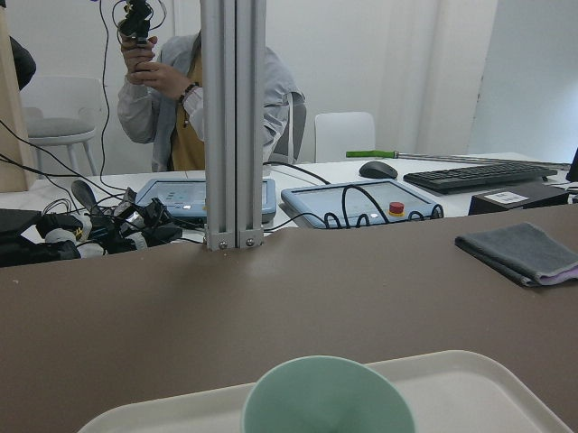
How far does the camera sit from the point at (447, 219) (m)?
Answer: 0.627 m
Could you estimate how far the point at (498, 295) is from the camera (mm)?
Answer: 437 mm
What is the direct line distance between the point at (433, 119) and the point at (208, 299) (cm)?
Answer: 224.0 cm
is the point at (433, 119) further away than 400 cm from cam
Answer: no
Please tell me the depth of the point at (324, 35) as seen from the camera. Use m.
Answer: 2.368 m
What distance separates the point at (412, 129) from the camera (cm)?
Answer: 249.0 cm
